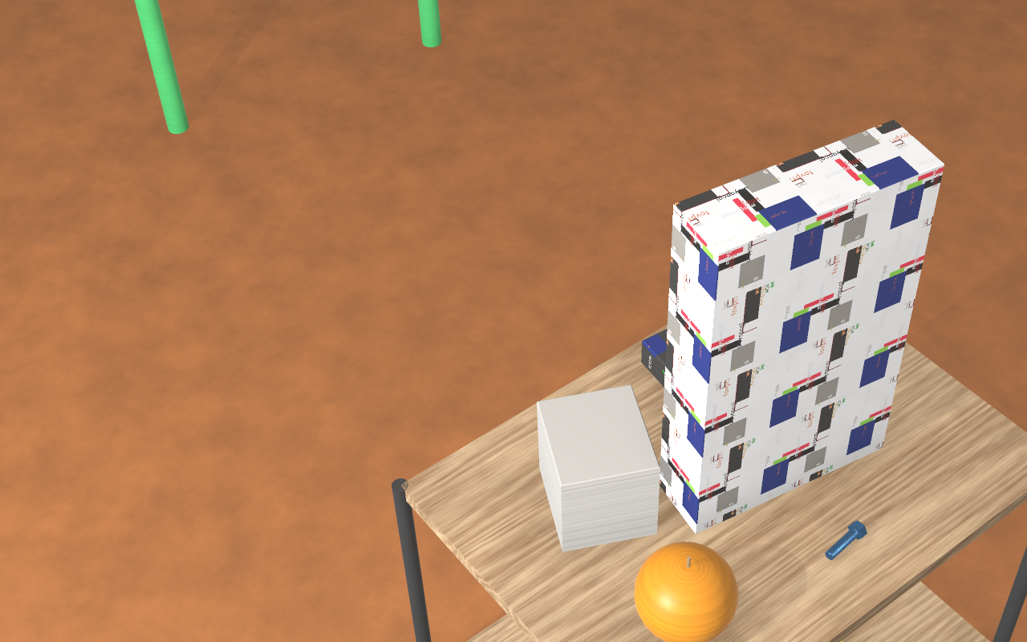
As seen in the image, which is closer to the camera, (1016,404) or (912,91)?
(1016,404)

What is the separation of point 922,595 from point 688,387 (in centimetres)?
50.7

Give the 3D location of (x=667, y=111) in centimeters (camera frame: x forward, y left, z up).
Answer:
(199.0, -20.5, 27.9)

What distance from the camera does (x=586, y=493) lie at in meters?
1.101

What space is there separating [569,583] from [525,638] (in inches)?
12.13

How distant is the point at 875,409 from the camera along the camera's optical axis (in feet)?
3.810

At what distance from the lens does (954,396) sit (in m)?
1.243

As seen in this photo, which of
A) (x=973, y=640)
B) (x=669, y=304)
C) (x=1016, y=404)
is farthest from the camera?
(x=1016, y=404)

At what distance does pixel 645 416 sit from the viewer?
1241mm

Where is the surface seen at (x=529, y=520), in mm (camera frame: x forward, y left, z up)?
(1171, -12, -157)

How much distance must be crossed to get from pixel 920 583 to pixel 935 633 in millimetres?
57

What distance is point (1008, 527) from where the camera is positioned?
1502 millimetres

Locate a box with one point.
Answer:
(598, 468)

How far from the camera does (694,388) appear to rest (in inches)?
41.50

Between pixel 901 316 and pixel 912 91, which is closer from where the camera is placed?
pixel 901 316

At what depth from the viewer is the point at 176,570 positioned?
59.25 inches

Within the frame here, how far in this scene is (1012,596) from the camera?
132.3 cm

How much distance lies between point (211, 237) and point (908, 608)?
0.945 m
